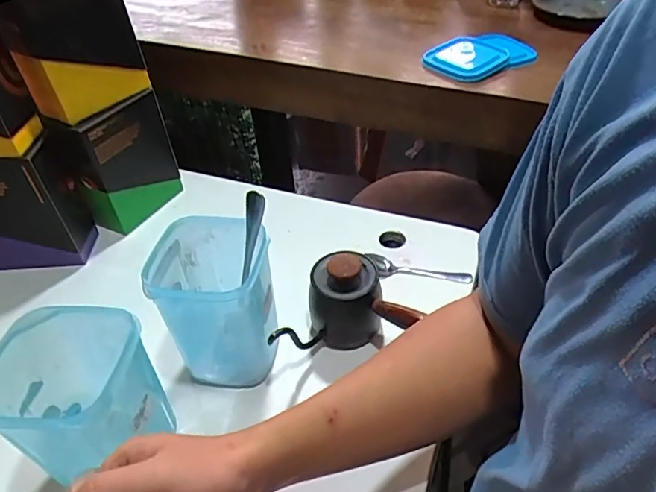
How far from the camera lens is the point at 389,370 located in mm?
366

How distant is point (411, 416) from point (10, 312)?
0.504 m

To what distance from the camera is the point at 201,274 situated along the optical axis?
516 mm

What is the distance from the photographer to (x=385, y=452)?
14.28 inches

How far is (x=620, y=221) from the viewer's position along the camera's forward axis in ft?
0.679

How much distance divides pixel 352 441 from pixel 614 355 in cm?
20.2

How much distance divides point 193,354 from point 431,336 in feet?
0.783

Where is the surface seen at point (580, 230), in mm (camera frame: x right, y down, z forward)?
(124, -7, 235)

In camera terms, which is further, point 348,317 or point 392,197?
point 392,197

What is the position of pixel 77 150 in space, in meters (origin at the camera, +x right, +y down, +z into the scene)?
(-0.286, -0.110, 0.595)

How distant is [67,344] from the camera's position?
0.427m

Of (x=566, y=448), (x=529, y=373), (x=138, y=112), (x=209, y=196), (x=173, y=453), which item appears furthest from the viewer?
(x=209, y=196)

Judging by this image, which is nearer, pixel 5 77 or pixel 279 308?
pixel 5 77

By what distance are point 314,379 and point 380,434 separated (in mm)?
177

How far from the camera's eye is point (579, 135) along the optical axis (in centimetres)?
24.3

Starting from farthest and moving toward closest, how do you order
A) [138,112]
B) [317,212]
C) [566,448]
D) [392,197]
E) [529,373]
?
[392,197] → [317,212] → [138,112] → [529,373] → [566,448]

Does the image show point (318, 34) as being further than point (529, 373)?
Yes

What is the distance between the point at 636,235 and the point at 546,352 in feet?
0.274

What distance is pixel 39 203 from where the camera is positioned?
22.95 inches

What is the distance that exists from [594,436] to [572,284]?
70 millimetres

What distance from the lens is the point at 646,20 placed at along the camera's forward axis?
0.221m

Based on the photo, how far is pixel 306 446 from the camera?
1.109 feet

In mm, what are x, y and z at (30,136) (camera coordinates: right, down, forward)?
(-313, -116, 551)
